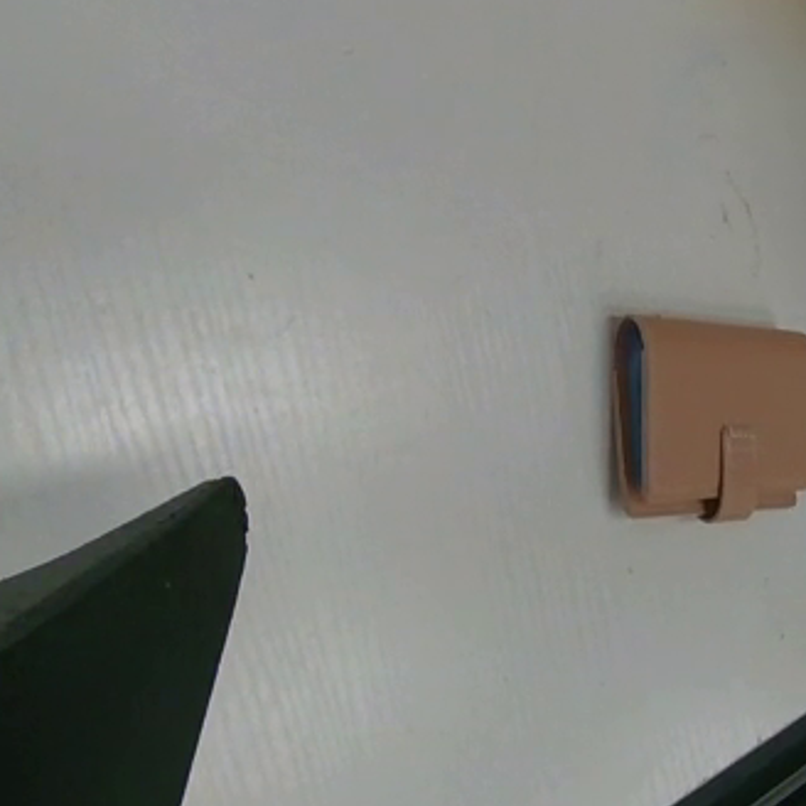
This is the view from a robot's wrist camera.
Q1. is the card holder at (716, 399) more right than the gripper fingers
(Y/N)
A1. Y

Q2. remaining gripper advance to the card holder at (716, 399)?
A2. approximately 15.9 centimetres

